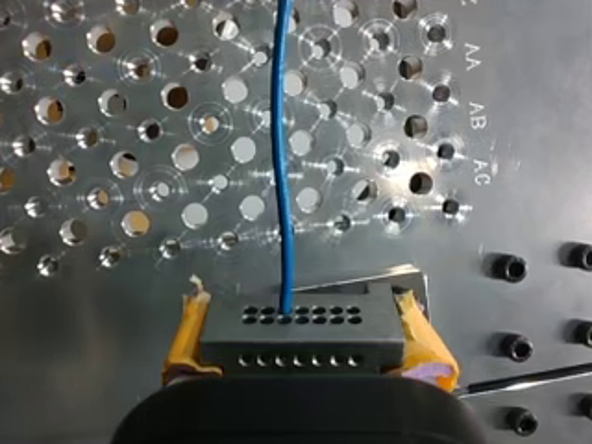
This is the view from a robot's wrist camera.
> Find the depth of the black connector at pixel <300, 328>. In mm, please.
112
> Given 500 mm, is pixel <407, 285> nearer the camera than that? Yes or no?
Yes.
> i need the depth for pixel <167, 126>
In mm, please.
186
